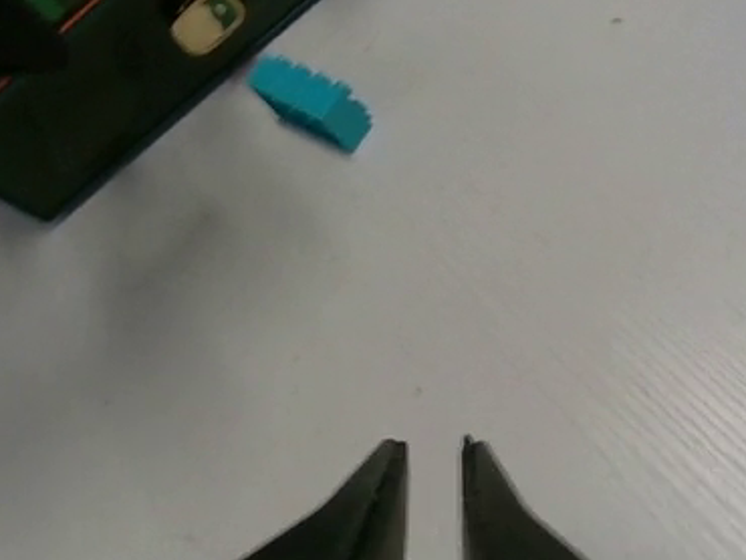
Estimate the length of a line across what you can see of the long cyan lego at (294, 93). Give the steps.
Physical size ≈ 7.3 cm
Opposite edges: (250, 71), (369, 130)
Size in pixels = √((369 − 250)² + (130 − 71)²) = 133 px
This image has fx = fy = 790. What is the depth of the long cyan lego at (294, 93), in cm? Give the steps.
Distance = focal length × physical size / size in pixels = 790 × 7.3 / 133 = 43.4 cm
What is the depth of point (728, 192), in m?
0.33
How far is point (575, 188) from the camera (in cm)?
35.8
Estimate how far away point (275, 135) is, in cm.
44.3
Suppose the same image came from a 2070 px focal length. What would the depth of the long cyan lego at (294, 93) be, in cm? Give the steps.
Distance = focal length × physical size / size in pixels = 2070 × 7.3 / 133 = 113.6 cm
